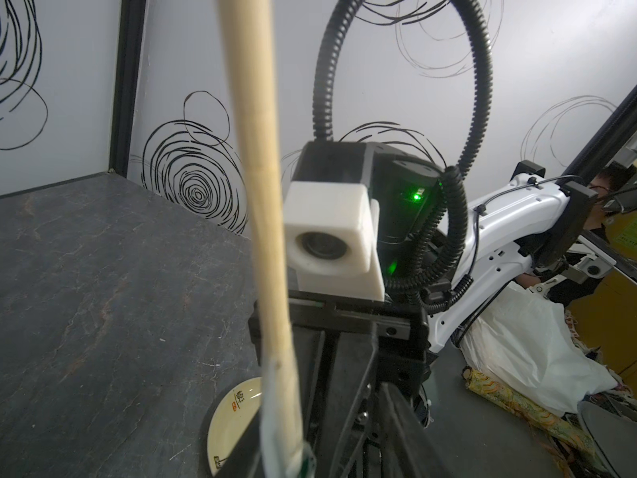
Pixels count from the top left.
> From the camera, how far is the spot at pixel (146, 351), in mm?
391 millimetres
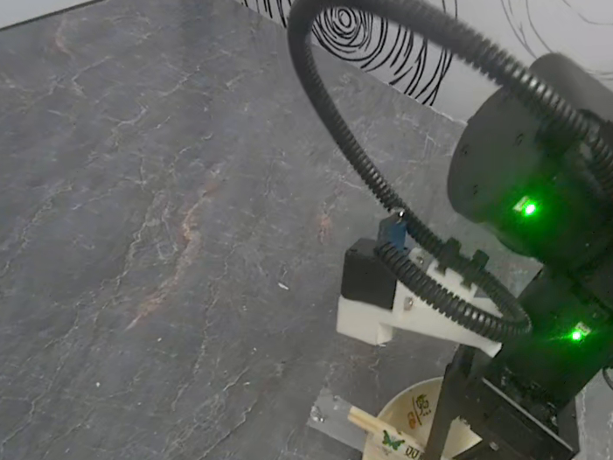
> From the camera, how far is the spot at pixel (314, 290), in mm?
473 millimetres
